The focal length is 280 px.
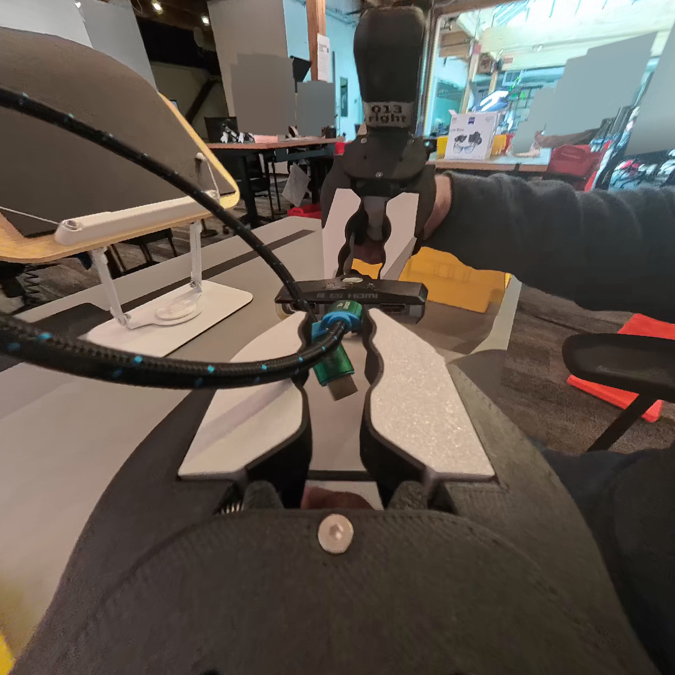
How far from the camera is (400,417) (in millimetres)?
75

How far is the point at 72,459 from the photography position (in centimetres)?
27.7

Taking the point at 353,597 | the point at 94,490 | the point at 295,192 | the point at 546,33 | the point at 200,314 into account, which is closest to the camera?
the point at 353,597

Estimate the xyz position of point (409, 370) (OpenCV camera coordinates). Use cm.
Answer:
(2.3, 1.1, 9.0)

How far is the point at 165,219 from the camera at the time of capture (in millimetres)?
379

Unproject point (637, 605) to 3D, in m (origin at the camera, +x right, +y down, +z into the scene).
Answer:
(0.170, 0.152, 0.161)

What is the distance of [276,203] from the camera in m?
4.195

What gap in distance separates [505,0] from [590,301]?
7510 mm

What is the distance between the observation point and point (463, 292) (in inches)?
18.13

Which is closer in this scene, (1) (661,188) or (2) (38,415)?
(1) (661,188)

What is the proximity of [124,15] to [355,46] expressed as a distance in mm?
8123

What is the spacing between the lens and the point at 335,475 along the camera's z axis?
25.7cm

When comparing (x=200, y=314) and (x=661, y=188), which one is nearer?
(x=661, y=188)

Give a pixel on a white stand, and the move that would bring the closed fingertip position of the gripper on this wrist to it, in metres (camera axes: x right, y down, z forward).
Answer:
(204,310), offset (-0.231, -0.036, 0.351)

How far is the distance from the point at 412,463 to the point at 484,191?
332mm

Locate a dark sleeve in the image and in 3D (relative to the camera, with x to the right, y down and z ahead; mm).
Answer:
[547,233], at (225, -111, 303)

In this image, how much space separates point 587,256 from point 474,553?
373mm

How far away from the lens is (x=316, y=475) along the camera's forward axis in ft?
0.846

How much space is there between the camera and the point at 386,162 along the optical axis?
240 millimetres
